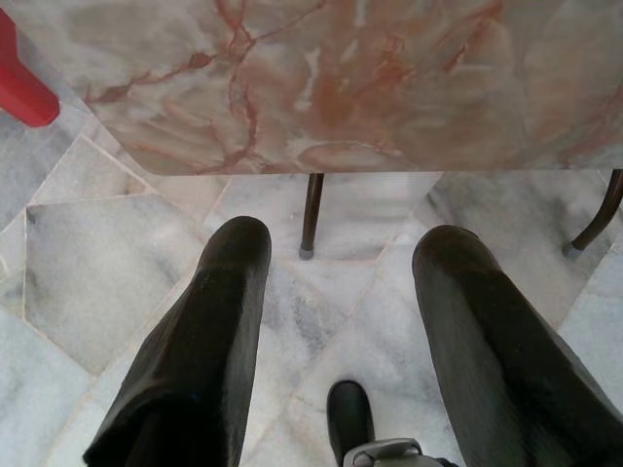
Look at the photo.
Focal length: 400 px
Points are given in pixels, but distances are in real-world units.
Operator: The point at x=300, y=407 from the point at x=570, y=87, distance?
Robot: 56.7 centimeters.
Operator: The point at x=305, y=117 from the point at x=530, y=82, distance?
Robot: 19.5 centimeters.
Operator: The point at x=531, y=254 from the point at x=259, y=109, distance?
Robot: 57.9 centimeters.
